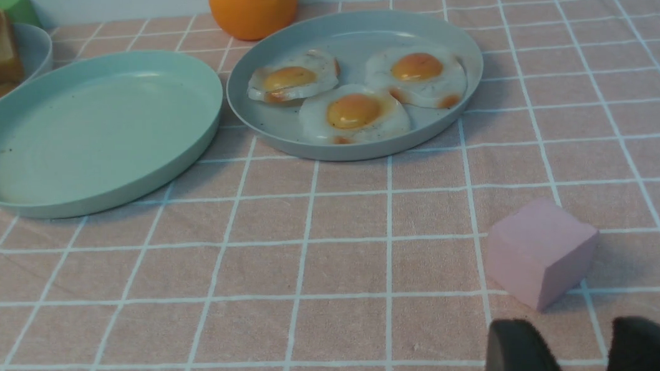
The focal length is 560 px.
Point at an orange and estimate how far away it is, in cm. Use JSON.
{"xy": [252, 12], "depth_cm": 48.8}
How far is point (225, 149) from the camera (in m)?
0.399
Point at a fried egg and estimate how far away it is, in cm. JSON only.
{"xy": [419, 72], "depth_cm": 42.6}
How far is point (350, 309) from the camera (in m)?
0.288
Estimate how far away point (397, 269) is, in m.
0.303
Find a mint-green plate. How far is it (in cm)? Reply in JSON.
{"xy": [100, 131], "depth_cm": 42.8}
